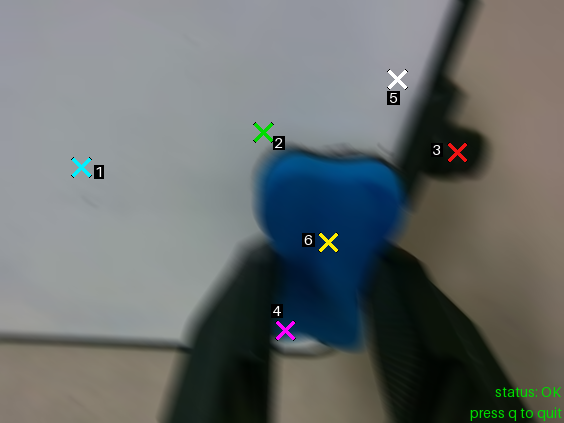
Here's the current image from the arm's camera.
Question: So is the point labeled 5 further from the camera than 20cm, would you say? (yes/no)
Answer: No.

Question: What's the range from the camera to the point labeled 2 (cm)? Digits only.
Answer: 8.6

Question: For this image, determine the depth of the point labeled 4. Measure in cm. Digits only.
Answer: 9.9

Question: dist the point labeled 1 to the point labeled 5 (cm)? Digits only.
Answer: 8.3

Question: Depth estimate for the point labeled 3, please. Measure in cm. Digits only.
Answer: 10.1

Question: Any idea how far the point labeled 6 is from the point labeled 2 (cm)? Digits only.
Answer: 3.1

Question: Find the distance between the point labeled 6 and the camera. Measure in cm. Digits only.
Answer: 8.1

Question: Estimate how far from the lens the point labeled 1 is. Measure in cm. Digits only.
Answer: 9.1

